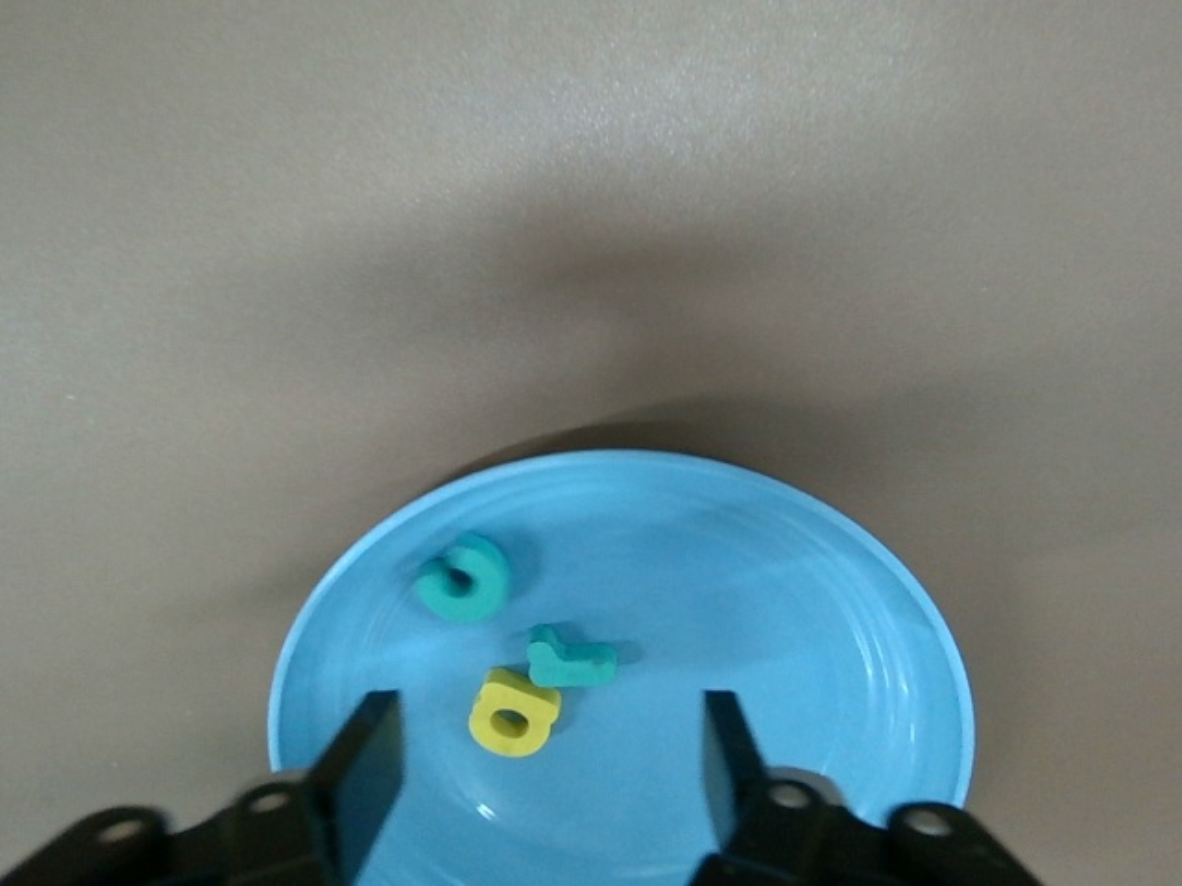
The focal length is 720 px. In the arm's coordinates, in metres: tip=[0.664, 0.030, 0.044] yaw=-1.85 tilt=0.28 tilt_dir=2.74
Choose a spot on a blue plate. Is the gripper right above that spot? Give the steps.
Blue plate: at (793, 591)
Spot straight below the gripper: (566, 609)
Offset right in the image ≈ 0.064 m
Offset up in the image ≈ 0.008 m
Image right, in the arm's axes = (cos(yaw), sin(yaw)) = (cos(-1.85), sin(-1.85)) = (-0.276, -0.961)
Image up, in the arm's axes = (-sin(yaw), cos(yaw)) = (0.961, -0.276)
Move = offset right × image right + offset up × image up = 0.064 × (-0.276, -0.961) + 0.008 × (0.961, -0.276) = (-0.010, -0.064) m
Goal = tip + move = (0.664, 0.030) + (-0.010, -0.064) = (0.654, -0.034) m
Distance to move = √((-0.010)² + (-0.064)²) = 0.065 m
Lined up (within 0.02 m)? 0.065 ≥ 0.02, so no
